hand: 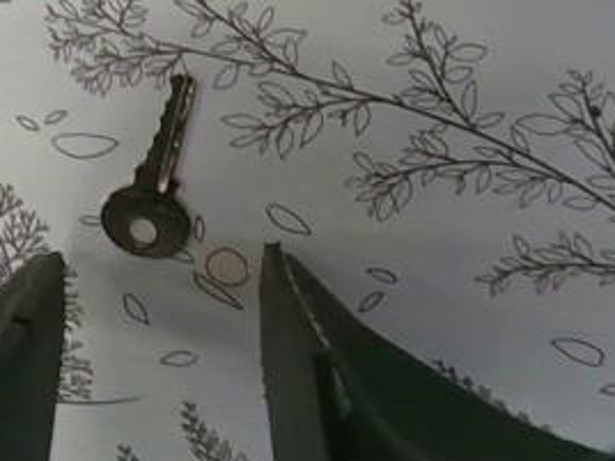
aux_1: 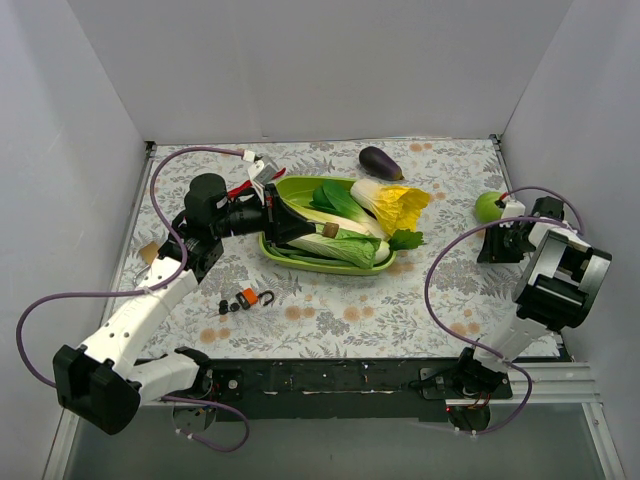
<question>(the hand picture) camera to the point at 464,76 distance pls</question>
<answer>13.7 centimetres</answer>
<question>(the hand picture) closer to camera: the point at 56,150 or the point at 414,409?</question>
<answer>The point at 414,409</answer>
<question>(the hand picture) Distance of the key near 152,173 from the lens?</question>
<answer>14.8 centimetres</answer>
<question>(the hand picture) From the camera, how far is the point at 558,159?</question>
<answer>14.1 centimetres</answer>
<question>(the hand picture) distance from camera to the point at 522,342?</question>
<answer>15.6 centimetres</answer>
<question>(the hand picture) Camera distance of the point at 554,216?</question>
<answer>14.5 centimetres</answer>
